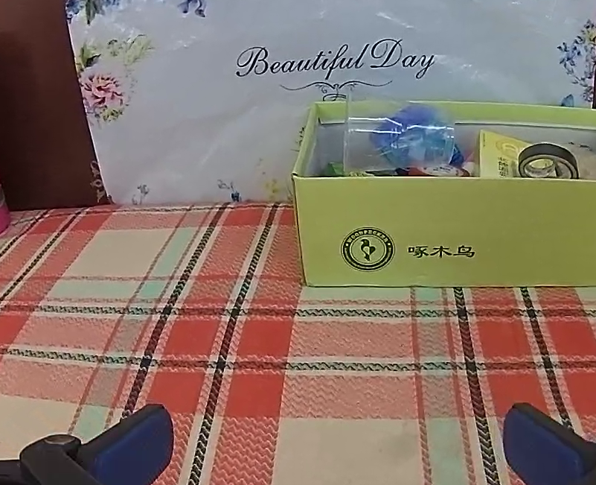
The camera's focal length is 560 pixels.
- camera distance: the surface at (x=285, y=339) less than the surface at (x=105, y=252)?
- yes
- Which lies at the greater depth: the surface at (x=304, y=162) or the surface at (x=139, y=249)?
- the surface at (x=139, y=249)
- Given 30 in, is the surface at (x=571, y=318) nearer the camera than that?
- yes
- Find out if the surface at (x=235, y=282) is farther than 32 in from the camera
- no
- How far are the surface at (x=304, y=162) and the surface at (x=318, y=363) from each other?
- ~5.6 in
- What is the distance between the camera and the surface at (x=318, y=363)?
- ~13.0 in
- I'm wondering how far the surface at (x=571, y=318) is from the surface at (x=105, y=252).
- ~14.8 in
